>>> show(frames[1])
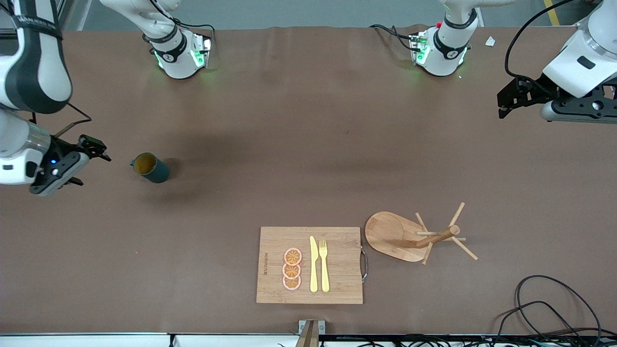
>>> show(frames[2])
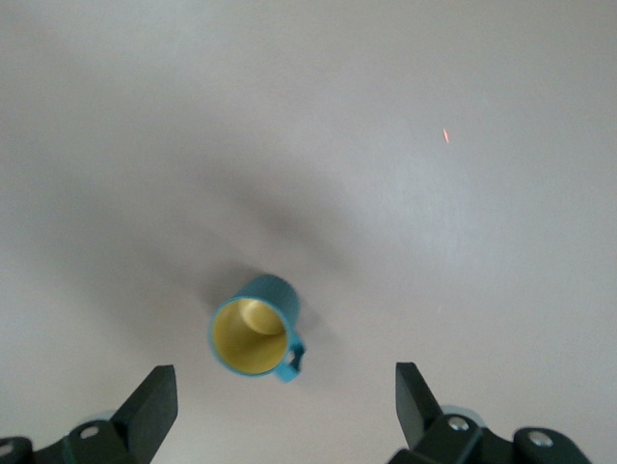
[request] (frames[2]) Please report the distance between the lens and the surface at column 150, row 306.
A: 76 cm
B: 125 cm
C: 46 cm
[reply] C
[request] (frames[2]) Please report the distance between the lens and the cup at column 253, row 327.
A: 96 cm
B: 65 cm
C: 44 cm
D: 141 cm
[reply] C
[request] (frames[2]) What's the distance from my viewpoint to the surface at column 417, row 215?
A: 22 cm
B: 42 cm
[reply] B
